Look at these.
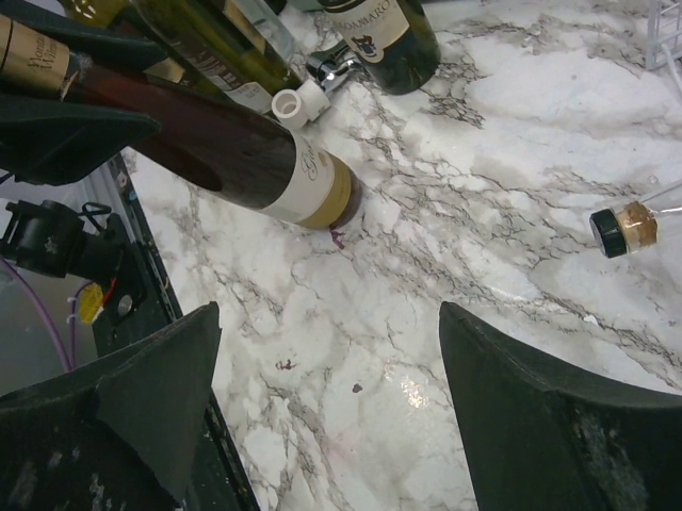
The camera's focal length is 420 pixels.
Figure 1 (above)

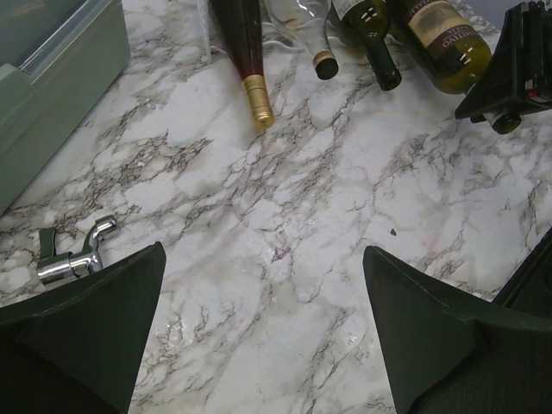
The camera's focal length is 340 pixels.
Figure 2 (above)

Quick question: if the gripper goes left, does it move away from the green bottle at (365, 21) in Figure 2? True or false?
true
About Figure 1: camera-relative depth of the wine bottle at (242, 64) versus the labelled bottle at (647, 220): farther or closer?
farther
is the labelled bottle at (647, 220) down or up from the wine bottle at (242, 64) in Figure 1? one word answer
down
